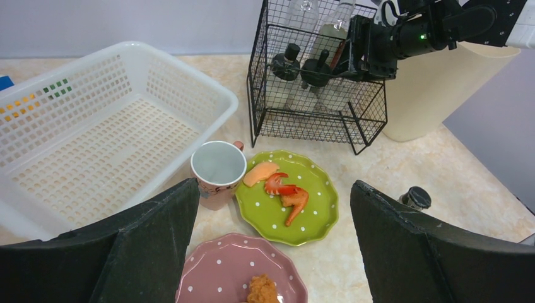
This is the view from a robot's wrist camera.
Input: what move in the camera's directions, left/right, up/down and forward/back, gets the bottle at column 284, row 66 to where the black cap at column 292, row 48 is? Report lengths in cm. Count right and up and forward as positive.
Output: (1, 3, -1)
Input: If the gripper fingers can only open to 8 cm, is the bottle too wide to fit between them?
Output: no
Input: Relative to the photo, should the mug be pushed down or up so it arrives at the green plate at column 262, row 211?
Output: down
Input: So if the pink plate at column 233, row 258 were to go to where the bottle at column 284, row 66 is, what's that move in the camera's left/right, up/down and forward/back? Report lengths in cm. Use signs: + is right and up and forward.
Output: (8, 32, 10)
